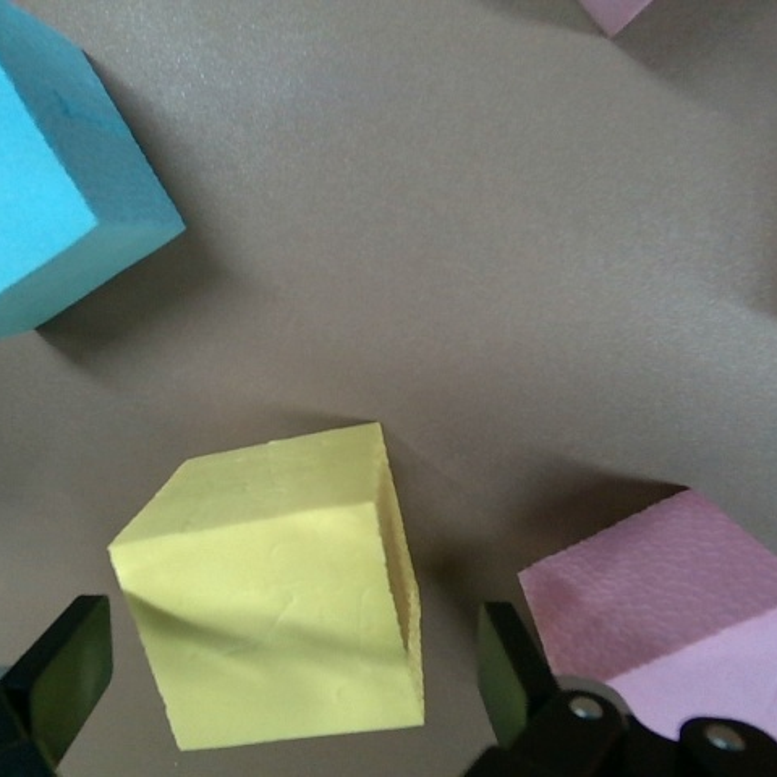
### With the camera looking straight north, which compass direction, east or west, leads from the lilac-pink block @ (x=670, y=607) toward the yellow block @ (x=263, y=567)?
west

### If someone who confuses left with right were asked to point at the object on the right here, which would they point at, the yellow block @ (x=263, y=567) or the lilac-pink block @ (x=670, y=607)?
the yellow block

